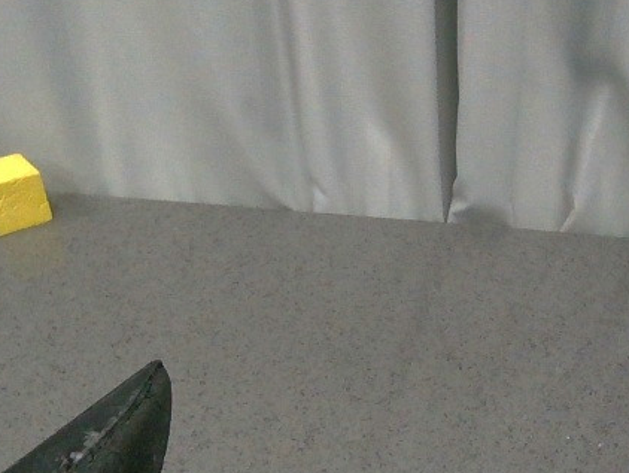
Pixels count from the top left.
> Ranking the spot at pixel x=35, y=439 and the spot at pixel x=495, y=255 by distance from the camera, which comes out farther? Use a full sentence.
Comparing the spot at pixel x=495, y=255 and the spot at pixel x=35, y=439, the more distant object is the spot at pixel x=495, y=255.
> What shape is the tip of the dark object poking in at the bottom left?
It narrows to a blunt point, like a wedge.
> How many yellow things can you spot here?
Just one
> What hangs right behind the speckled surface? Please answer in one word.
Curtain
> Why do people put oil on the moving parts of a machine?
Oil reduces friction, so the parts move smoothly and wear out more slowly.
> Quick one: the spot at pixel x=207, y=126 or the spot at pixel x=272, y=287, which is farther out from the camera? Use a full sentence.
Checking the spot at pixel x=272, y=287 against the spot at pixel x=207, y=126, the farther from the camera turns out to be the spot at pixel x=207, y=126.
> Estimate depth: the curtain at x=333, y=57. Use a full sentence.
From the viewpoint of this photo, the curtain at x=333, y=57 is 24.0 inches away.
